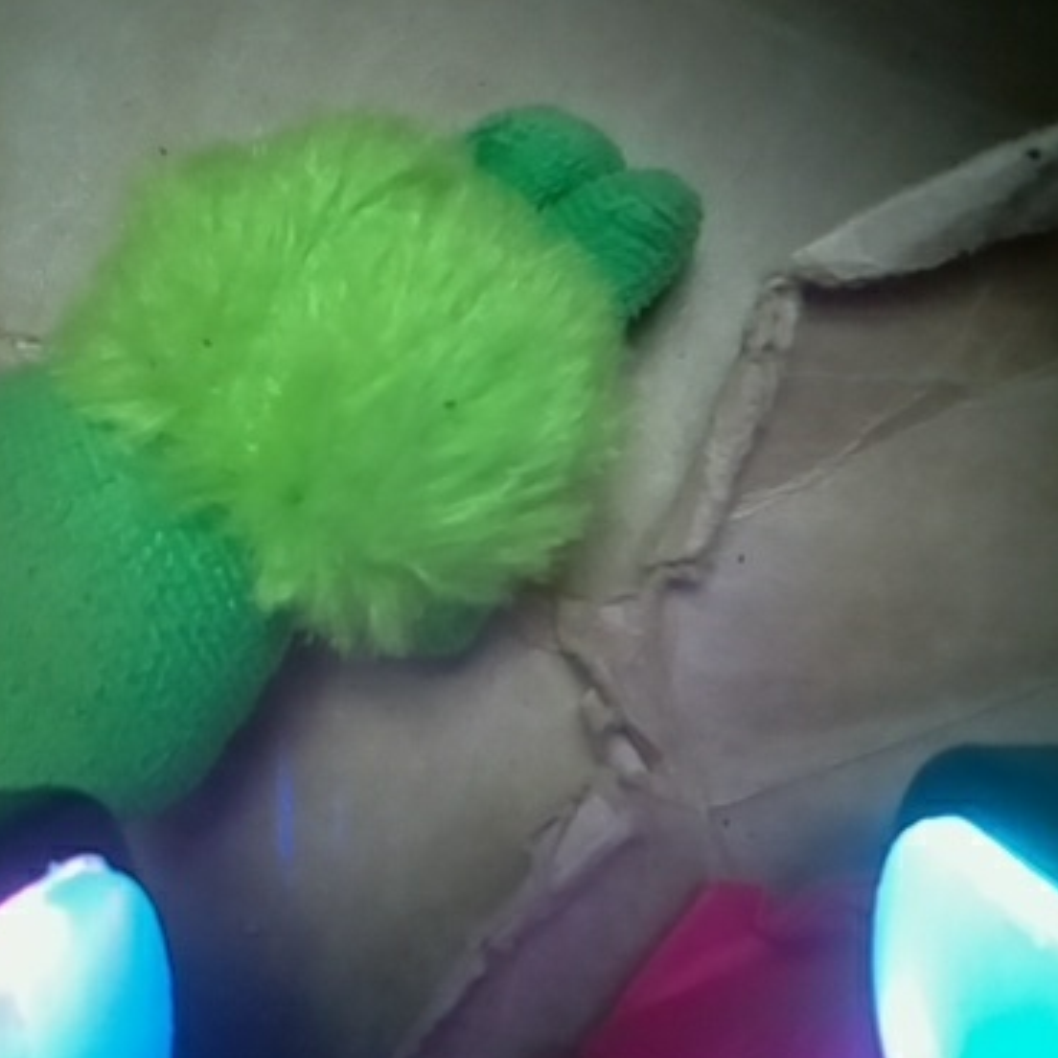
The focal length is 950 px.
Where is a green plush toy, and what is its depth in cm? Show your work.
Position in the image: (323, 406)
Edge pixels: (165, 171), (419, 651)
Apparent size = sqrt((419 - 165)**2 + (651 - 171)**2) = 543 px
Actual size ~ 4.1 cm
Distance = focal length * actual size / apparent size = 950 * 4.1 / 543 = 7.2 cm
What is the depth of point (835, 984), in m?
0.082
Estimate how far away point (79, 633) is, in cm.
6.6
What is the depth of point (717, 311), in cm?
9.4
